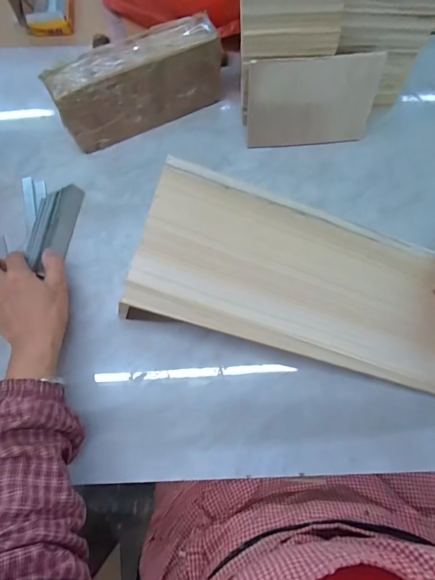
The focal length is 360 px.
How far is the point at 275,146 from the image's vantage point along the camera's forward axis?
48.9cm

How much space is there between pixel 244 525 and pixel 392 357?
0.780 ft

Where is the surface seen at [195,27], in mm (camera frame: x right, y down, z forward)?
(-26, -309, 423)

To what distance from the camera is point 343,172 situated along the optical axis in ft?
1.58

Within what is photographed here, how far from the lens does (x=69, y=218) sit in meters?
0.46

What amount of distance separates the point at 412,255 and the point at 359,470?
0.24m

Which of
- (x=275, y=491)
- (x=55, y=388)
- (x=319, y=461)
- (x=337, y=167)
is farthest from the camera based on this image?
(x=337, y=167)

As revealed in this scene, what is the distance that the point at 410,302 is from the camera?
38.5cm

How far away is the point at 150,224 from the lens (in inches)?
13.32

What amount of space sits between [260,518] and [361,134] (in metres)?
0.48

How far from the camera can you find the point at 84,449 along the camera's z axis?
37.0 centimetres

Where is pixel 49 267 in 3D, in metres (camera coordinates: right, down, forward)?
(-0.189, -0.026, 0.406)

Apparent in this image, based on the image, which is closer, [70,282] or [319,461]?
[319,461]

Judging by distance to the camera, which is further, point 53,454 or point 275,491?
point 275,491

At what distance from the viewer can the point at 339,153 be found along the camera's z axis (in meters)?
0.48

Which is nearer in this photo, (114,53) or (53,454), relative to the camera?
(53,454)

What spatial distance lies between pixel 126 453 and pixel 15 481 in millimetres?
121

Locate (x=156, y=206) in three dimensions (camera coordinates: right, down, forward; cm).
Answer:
(-5.9, -8.0, 34.5)

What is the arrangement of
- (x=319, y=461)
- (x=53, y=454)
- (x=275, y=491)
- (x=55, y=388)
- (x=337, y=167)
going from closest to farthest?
(x=53, y=454), (x=55, y=388), (x=319, y=461), (x=275, y=491), (x=337, y=167)

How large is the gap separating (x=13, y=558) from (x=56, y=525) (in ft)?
0.11

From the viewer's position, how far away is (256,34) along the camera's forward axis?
0.40m

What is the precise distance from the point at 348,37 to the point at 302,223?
217 millimetres

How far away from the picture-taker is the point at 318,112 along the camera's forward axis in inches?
18.00
